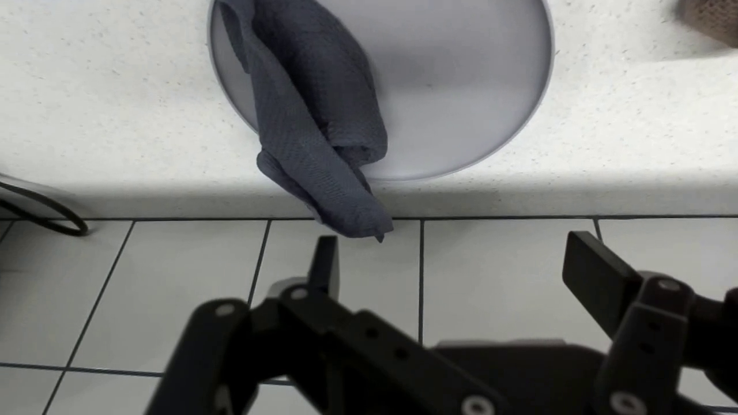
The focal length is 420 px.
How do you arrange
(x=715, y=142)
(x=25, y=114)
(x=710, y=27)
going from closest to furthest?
(x=710, y=27) < (x=715, y=142) < (x=25, y=114)

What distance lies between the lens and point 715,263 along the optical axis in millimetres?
452

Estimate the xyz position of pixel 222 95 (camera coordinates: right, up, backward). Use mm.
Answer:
(-138, 98, -386)

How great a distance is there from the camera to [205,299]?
51.4 centimetres

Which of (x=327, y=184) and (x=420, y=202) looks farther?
(x=420, y=202)

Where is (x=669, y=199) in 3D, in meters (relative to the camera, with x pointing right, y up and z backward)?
(0.323, 0.003, -0.459)

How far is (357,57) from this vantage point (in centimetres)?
31.4

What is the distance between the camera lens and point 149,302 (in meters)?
0.525

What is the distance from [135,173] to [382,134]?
333mm

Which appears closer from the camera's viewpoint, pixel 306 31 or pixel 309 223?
pixel 306 31

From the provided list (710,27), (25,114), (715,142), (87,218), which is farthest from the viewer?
(87,218)

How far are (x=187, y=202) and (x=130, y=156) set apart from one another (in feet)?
0.308

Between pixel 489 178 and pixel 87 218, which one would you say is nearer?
pixel 489 178

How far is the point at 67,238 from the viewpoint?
0.595 meters

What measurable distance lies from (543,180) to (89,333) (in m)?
0.562

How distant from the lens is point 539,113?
14.65 inches

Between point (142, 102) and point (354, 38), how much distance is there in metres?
0.224

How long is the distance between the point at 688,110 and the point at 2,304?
0.808m

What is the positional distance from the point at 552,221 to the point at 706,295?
0.539 feet

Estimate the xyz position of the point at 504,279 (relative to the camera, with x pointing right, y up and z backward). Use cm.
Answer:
(14.9, -8.7, -47.7)

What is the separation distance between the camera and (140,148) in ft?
1.512

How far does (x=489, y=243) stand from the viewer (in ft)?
1.644

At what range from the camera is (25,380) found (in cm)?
49.5
